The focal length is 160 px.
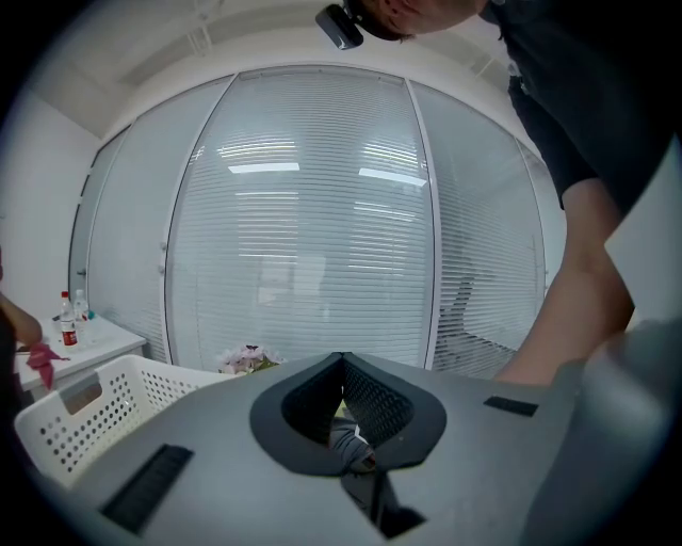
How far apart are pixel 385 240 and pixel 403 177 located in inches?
11.42

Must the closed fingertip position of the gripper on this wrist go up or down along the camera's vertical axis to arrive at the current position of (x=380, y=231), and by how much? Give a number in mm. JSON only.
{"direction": "up", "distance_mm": 206}

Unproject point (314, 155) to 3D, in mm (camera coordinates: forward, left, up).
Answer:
(548, 104, 471)

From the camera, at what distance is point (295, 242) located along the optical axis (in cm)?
53.7

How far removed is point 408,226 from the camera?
0.574m

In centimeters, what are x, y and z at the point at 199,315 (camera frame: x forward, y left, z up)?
(49.8, 55.0, -16.0)

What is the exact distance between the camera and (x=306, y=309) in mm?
538

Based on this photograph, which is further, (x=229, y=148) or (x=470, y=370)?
(x=470, y=370)

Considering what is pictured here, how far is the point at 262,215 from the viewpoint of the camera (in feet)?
1.731

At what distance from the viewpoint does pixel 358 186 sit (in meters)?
0.560

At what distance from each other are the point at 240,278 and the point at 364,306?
455mm

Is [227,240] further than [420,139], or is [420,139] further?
[420,139]

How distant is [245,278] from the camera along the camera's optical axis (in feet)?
1.705

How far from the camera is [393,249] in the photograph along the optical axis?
0.567 m

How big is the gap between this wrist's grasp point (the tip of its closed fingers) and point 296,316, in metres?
0.464

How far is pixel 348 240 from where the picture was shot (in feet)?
1.815

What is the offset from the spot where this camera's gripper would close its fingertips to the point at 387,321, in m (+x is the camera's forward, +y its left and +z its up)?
(0.454, -0.161, -0.121)

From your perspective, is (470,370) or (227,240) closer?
(227,240)

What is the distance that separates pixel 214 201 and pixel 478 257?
45.35 inches

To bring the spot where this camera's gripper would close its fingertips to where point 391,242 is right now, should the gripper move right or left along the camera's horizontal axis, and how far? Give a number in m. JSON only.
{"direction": "right", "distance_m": 0.176}

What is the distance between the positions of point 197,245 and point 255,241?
0.838 ft

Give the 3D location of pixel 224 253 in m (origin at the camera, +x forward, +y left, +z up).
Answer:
(0.512, 0.428, 0.076)

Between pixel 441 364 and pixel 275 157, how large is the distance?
3.623 ft

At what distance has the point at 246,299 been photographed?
51.9cm

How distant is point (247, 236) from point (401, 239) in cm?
56.0
